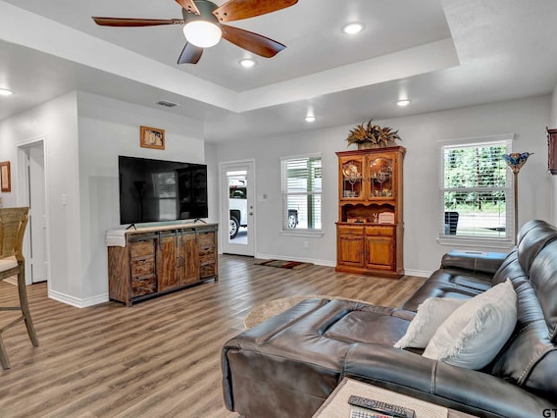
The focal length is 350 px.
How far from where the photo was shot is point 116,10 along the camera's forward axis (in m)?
2.82

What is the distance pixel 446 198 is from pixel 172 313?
4120 mm

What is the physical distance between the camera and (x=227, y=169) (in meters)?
7.56

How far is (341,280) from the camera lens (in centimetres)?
507

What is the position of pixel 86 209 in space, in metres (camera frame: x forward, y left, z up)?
(3.96, 2.20, -0.01)

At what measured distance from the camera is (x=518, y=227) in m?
4.58

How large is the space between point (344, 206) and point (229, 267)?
228cm

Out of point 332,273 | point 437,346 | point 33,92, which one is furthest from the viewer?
point 332,273

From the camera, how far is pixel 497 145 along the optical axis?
4.77 m

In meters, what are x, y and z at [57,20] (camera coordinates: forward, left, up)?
(2.95, 1.89, 1.61)

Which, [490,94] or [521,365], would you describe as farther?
[490,94]

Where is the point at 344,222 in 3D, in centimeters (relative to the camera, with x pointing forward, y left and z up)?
(562, -107, -22)

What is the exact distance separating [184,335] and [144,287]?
1247 mm

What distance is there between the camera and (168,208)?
15.2 ft

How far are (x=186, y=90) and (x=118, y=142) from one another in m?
1.07

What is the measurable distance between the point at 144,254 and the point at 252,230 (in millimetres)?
3352

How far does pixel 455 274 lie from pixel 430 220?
7.26 feet

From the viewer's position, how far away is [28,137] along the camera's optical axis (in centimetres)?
465

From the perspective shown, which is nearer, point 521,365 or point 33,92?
point 521,365

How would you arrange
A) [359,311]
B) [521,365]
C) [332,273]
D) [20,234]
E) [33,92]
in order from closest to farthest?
[521,365]
[359,311]
[20,234]
[33,92]
[332,273]

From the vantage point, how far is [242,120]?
5.41 metres

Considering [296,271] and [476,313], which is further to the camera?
[296,271]

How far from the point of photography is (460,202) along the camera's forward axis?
5059mm
